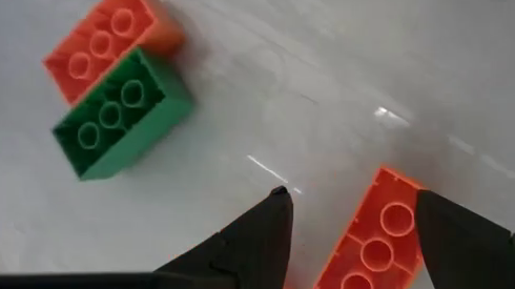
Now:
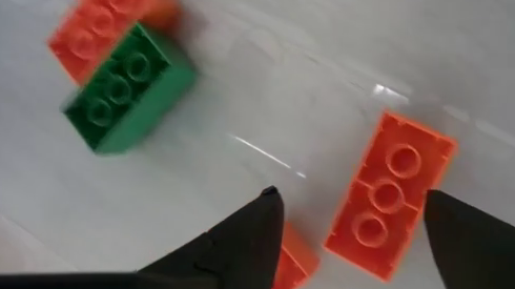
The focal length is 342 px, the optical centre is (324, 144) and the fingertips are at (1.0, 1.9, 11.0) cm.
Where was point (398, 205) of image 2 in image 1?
[387, 264]
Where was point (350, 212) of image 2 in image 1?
[336, 267]
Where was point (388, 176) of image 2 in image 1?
[379, 232]
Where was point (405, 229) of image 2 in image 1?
out of view
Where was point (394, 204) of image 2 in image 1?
[383, 263]
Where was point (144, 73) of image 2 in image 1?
[138, 99]
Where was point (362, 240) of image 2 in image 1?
out of view
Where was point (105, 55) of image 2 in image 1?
[101, 78]
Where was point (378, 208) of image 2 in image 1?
[367, 265]
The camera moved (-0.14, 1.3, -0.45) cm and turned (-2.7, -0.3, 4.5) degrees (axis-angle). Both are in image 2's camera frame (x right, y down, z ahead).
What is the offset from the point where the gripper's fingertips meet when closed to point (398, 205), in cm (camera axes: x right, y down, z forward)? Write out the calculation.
In image 1: (387, 264)
Lens distortion: small
With the camera's turn undone = (387, 264) rotated by (2.7, 0.3, -4.5) degrees = (396, 241)
Parallax in y = 241 - 205 = 36 px
Pixels from centre = 241 - 144 = 97 px
Depth = (focal length * move down - pixels from centre * move ahead) / parallax = (342 * 1.3 - 97 * (-0.45)) / 36 = (444.6 - (-43.65)) / 36 = 488.25 / 36 = 13.6 cm
Right of the camera = (x - centre x) * depth / focal length = (398 - 324) * 13.6 / 342 = 2.9 cm
Down from the camera = (y - centre y) * depth / focal length = (205 - 144) * 13.6 / 342 = 2.4 cm
From the fingertips = (right, down, depth) - fingertips = (2.9, 2.4, 13.6) - (1.0, 1.9, 11.0) = (1.9, 0.5, 2.6) cm
Would closing now pinch that exact spot? no
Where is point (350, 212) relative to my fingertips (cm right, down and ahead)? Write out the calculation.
In image 1: (336, 267)
Lens distortion: small
With the camera's turn undone = (336, 267) rotated by (2.7, 0.3, -4.5) degrees = (346, 248)
Parallax in y = 248 - 212 = 36 px
Pixels from centre = 248 - 144 = 104 px
Depth = (focal length * move down - pixels from centre * move ahead) / parallax = (342 * 1.3 - 104 * (-0.45)) / 36 = (444.6 - (-46.8)) / 36 = 491.4 / 36 = 13.6 cm
Right of the camera = (x - centre x) * depth / focal length = (350 - 324) * 13.6 / 342 = 1.0 cm
Down from the camera = (y - centre y) * depth / focal length = (212 - 144) * 13.6 / 342 = 2.7 cm
From the fingertips = (right, down, depth) - fingertips = (1.0, 2.7, 13.6) - (1.0, 1.9, 11.0) = (0.0, 0.8, 2.6) cm
Would closing now pinch that exact spot? no
